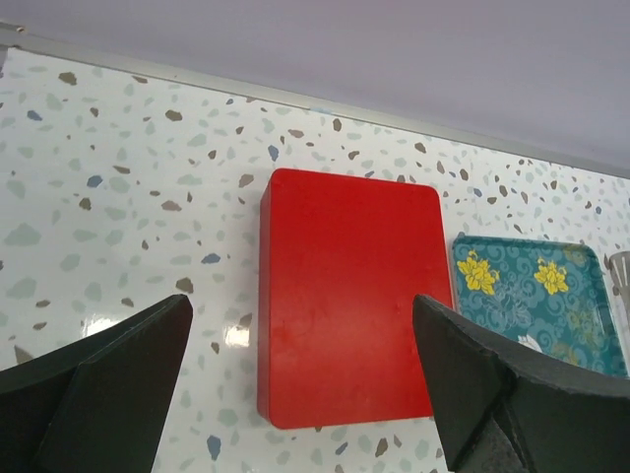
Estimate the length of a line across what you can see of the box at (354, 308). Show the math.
Real span ≈ 24.6 cm
Edge pixels: (353, 423), (357, 178)
Span in pixels = √((357 − 353)² + (423 − 178)²) = 245 px
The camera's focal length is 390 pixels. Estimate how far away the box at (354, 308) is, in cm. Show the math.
Distance from the camera = focal length × real span ÷ span in pixels = 390 × 24.6 ÷ 245 = 39.2 cm
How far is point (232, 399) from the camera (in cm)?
38.0
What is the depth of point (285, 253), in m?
0.37
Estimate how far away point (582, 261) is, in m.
0.58
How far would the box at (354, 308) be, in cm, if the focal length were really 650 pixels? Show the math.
Distance from the camera = focal length × real span ÷ span in pixels = 650 × 24.6 ÷ 245 = 65.3 cm
